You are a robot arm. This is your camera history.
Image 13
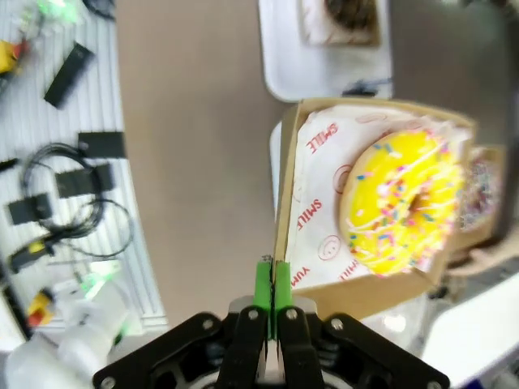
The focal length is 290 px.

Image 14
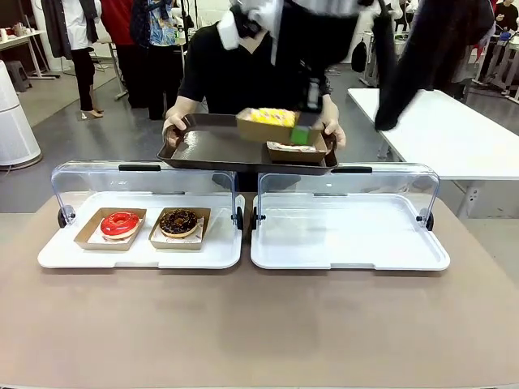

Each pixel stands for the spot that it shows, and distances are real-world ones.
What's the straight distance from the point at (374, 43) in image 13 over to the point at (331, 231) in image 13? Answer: approximately 17.1 inches
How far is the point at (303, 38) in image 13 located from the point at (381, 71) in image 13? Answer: approximately 6.0 inches
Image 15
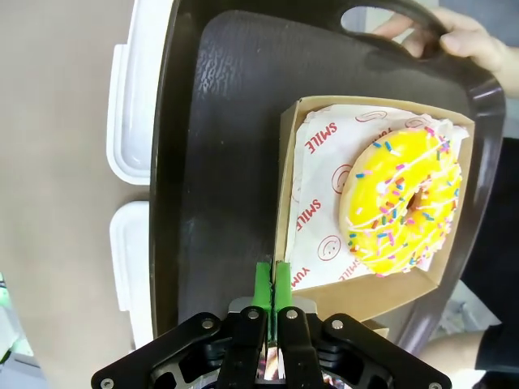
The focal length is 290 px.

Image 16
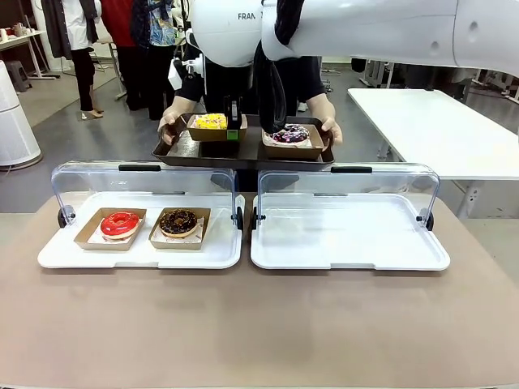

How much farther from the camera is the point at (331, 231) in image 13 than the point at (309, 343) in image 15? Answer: 3.4 inches
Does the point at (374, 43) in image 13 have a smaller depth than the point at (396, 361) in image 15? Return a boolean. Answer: false
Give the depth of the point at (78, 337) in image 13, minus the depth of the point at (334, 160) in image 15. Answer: 12.5 inches
